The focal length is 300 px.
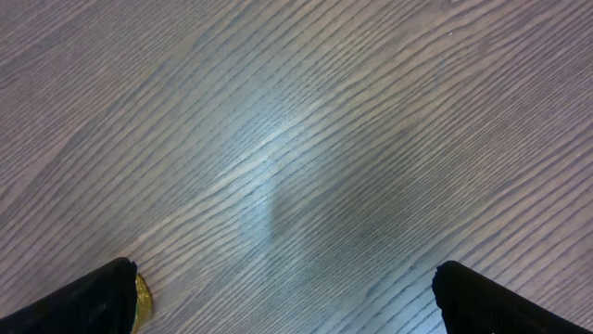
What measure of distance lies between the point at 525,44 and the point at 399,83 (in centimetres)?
11.7

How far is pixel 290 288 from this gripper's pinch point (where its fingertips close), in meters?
0.19

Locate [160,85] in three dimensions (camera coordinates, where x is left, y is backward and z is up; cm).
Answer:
(12.7, -28.4, 7.6)

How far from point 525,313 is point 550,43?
0.31m

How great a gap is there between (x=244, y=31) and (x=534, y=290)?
1.149 ft

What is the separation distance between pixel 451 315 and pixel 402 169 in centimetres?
19.4

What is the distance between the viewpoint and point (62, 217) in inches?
11.30

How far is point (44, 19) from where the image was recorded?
0.961 feet

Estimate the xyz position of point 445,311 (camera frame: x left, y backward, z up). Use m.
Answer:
(-0.046, -0.091, -0.045)

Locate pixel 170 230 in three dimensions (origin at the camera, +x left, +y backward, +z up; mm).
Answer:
(115, -281, -61)

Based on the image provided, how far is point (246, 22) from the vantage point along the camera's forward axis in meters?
0.28

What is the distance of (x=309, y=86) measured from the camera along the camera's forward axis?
0.908 ft

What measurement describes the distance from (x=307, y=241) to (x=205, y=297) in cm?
10.8

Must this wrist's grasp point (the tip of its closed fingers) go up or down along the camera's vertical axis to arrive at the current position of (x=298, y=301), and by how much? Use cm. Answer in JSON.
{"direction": "down", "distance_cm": 8.8}

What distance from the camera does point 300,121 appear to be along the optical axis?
276 millimetres

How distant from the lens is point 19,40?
0.964 feet

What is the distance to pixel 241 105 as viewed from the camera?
0.28m

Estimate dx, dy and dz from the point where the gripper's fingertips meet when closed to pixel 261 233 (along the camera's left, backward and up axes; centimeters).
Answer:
(2.9, -18.1, -2.7)

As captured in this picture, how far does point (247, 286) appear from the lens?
276 millimetres

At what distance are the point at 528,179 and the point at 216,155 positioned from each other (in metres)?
0.28

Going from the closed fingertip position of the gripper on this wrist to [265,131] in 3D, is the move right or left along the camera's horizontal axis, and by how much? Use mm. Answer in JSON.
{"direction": "left", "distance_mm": 26}

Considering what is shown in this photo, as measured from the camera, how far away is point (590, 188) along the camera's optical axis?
261mm
